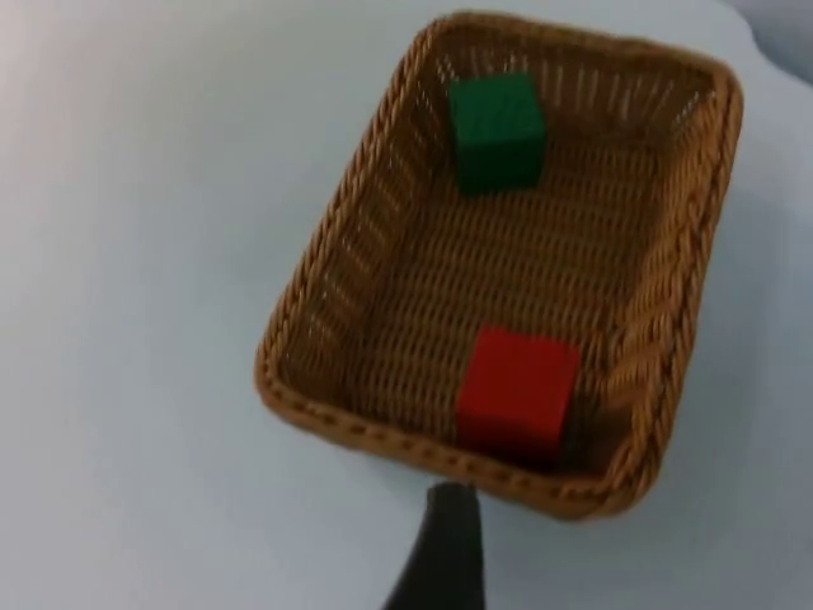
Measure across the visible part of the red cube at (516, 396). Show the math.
Physical size ≈ 4.7 cm
Edges: (464, 384), (565, 408)
Apparent size = √((565 − 464)² + (408 − 384)²) = 104 px
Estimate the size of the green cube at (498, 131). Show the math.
Physical size ≈ 6.5 cm
Edges: (492, 76), (505, 189)
Apparent size = √((505 − 492)² + (189 − 76)²) = 114 px
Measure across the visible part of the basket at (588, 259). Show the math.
Physical size ≈ 19.5 cm
Edges: (338, 188), (697, 310)
Apparent size = √((697 − 338)² + (310 − 188)²) = 379 px
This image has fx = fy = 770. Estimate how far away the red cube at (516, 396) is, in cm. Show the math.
Depth = focal length × physical size / apparent size = 770 × 4.7 / 104 = 34.8 cm
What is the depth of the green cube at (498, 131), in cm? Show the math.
Depth = focal length × physical size / apparent size = 770 × 6.5 / 114 = 43.9 cm
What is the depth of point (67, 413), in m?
0.44
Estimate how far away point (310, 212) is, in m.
0.49
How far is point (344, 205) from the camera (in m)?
0.41
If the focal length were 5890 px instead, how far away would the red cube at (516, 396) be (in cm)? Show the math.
Depth = focal length × physical size / apparent size = 5890 × 4.7 / 104 = 266.2 cm
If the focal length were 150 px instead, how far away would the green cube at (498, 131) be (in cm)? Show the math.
Depth = focal length × physical size / apparent size = 150 × 6.5 / 114 = 8.6 cm
